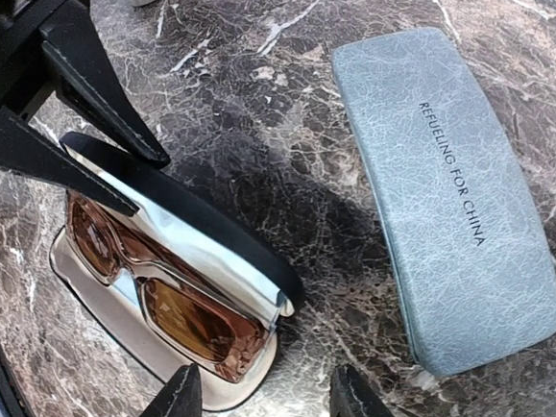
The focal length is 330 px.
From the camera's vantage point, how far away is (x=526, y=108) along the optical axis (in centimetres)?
15.1

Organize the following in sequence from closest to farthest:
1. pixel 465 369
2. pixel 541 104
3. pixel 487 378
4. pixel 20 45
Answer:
pixel 20 45 < pixel 465 369 < pixel 487 378 < pixel 541 104

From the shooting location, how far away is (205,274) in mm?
124

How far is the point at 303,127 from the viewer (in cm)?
18.6

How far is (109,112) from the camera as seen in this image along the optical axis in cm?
10.9

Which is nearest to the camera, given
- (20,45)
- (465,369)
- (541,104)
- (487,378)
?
(20,45)

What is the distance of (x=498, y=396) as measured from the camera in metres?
0.119

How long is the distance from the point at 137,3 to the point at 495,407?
0.428 m

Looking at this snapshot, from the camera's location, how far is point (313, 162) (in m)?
0.179

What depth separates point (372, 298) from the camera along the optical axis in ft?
0.496

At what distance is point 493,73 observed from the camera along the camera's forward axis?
6.37 inches

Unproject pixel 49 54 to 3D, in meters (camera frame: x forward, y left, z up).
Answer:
(0.096, 0.087, 0.060)

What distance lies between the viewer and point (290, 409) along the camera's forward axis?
146 mm

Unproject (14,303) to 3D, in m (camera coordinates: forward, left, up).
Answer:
(0.223, 0.237, -0.085)

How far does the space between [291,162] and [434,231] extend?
9.0 centimetres

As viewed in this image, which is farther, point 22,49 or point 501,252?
point 501,252

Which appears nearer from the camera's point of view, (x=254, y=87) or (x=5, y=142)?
(x=5, y=142)

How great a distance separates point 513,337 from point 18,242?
36.2 centimetres

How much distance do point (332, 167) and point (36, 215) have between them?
25.3 centimetres

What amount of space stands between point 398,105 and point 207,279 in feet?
0.362

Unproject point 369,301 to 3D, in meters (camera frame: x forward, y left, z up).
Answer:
(0.151, -0.044, -0.045)

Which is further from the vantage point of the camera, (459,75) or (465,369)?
(459,75)
